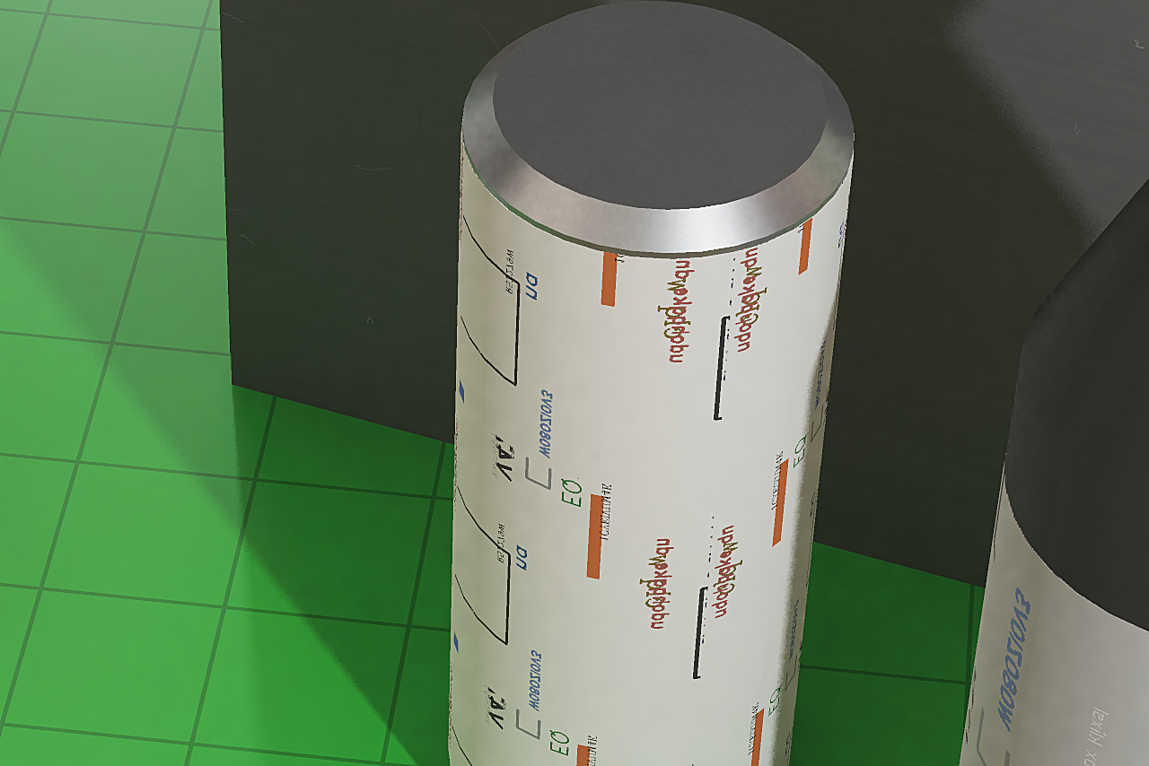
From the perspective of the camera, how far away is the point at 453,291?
0.662 m

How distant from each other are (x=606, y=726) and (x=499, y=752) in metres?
0.023

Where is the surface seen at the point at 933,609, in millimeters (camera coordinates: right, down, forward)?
(59, 37, 661)

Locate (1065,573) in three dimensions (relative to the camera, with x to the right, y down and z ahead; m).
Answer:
(0.062, 0.024, 0.508)

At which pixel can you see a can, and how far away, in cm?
(641, 387), 54.1 cm

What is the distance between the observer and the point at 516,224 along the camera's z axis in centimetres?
53.2

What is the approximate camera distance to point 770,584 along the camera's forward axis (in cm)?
57.8

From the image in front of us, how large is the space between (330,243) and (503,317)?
12.5cm

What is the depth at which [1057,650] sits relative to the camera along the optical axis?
0.516 metres

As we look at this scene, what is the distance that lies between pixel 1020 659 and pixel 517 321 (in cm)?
8.1

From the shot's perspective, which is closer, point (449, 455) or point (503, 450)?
point (503, 450)

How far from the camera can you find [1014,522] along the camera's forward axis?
1.696 feet

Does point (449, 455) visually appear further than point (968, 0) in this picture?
Yes

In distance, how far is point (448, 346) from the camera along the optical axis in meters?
0.671

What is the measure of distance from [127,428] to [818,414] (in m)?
0.163

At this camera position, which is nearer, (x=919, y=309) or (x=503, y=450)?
(x=503, y=450)

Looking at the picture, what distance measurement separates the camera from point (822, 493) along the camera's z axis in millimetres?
663

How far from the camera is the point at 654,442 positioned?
0.547m
